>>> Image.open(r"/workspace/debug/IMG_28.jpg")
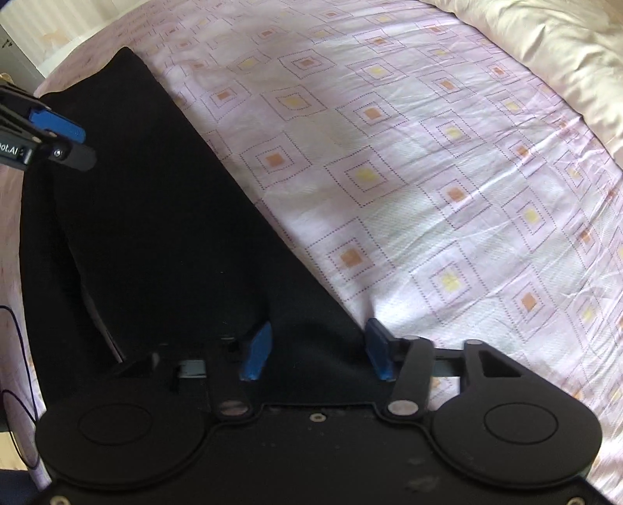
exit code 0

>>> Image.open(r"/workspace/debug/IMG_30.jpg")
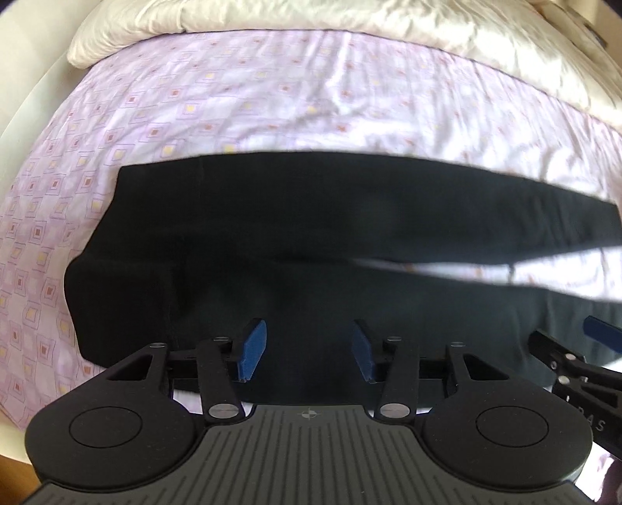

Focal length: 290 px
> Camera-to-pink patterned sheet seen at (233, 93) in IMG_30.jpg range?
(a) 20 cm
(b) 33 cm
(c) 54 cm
b
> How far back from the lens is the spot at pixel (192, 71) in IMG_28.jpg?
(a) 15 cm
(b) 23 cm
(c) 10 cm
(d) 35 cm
b
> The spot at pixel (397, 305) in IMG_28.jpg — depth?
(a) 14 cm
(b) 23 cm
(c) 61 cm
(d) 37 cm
a
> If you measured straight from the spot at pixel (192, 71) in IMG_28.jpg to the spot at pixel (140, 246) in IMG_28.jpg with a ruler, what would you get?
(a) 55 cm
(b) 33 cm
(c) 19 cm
c
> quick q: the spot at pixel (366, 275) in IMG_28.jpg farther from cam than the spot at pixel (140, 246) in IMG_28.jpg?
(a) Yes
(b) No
b
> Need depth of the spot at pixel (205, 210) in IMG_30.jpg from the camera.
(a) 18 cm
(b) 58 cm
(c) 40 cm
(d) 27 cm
d
